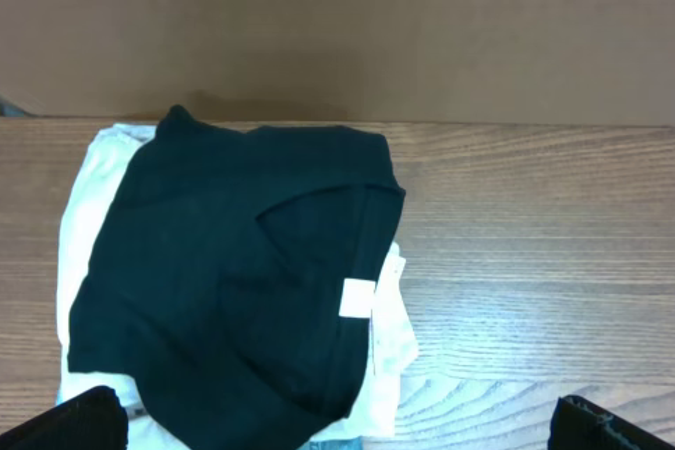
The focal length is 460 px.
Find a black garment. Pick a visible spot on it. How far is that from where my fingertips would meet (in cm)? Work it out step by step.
Where the fingertips would meet: at (333, 412), depth ≈ 9.5 cm
Black garment: at (254, 215), depth ≈ 32.3 cm
Ahead = object depth - fingertip depth = 32.3 - 9.5 = 22.8 cm
Right of the fingertips ≈ -5.8 cm
Down from the fingertips ≈ -6.0 cm
Straight-line distance = √(ahead² + right² + down²) = √(22.8² + (-5.8)² + (-6.0)²) = 24.3 cm
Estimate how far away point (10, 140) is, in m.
0.479
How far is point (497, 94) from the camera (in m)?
0.399
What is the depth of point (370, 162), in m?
0.339
